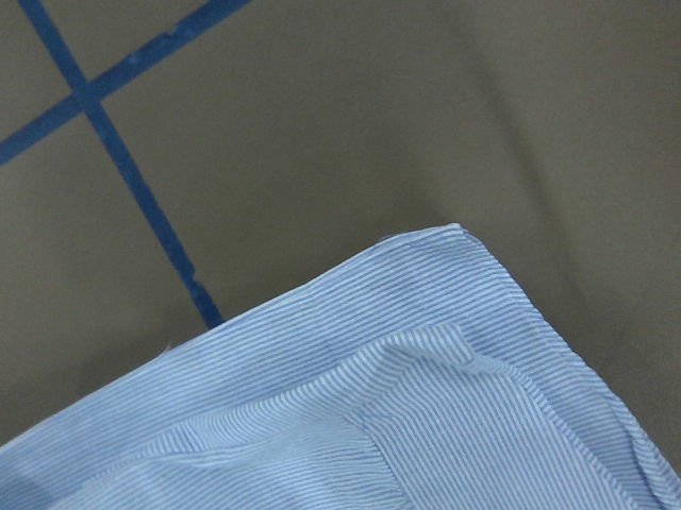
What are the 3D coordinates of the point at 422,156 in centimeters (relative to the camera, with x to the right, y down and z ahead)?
(3.6, -4.3, 21.8)

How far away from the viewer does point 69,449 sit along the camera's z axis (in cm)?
24.6

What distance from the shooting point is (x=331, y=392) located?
0.217 m

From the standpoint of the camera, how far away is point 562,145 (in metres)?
0.209

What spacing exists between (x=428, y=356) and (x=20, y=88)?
227 millimetres

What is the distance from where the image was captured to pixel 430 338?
206mm

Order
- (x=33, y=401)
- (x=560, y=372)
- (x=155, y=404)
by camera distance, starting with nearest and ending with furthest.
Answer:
1. (x=560, y=372)
2. (x=155, y=404)
3. (x=33, y=401)

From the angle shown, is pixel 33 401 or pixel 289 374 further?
pixel 33 401

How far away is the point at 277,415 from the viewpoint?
8.83 inches

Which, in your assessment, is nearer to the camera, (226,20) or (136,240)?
(226,20)

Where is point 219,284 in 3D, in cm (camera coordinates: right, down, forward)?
(-6.0, 1.5, 24.3)

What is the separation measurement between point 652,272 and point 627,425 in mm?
67

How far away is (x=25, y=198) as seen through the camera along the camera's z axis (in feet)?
0.811

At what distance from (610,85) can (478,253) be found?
0.087m

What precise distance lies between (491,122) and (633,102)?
2.24 inches

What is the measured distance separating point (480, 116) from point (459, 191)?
0.109 ft

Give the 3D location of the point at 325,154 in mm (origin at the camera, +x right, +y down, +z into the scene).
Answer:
(-8, -45, 224)

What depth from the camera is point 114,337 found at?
0.841 feet

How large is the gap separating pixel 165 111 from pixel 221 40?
1.63 inches

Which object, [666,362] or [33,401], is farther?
[33,401]

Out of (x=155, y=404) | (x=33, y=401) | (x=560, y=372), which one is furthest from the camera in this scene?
(x=33, y=401)

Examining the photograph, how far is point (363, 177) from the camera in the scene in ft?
0.733

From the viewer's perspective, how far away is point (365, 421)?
0.223 meters
